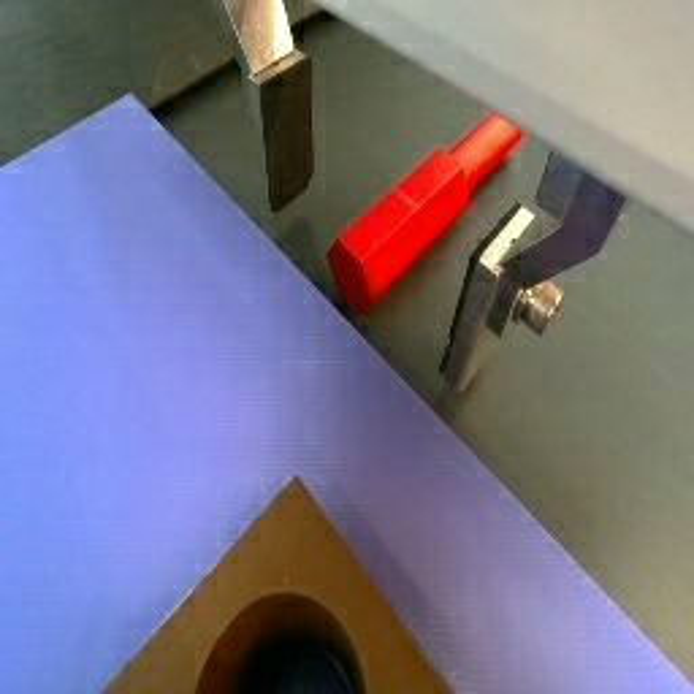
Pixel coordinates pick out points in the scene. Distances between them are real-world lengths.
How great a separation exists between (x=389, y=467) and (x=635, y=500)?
0.094 metres

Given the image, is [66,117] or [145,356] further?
[66,117]

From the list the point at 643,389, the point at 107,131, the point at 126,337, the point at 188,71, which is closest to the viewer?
the point at 126,337

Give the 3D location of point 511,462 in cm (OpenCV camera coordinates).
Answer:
(5.1, 2.5, 12.6)

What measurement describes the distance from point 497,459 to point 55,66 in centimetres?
21.1

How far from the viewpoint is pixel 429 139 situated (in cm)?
19.7

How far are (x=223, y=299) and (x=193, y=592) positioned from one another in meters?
0.045

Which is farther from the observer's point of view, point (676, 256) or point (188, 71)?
point (188, 71)

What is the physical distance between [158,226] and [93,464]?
0.140ft

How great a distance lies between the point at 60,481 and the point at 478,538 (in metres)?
0.066

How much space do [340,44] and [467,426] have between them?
0.186 meters

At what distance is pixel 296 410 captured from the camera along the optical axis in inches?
2.88

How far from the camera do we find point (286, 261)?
0.291 ft

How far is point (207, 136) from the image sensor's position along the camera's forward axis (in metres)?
0.201

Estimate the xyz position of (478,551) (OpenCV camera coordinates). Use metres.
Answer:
(0.021, 0.022, 0.062)

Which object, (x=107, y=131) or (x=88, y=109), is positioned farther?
(x=88, y=109)

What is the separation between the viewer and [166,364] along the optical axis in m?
0.078

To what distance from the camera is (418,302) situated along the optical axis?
0.505 ft

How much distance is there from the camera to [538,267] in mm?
102

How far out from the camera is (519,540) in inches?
2.48

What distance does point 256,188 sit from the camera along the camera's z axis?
184 millimetres

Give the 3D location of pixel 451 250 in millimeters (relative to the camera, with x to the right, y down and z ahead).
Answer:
(44, -29, 165)

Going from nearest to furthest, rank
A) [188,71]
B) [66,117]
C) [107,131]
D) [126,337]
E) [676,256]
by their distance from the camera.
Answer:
[126,337], [107,131], [676,256], [66,117], [188,71]
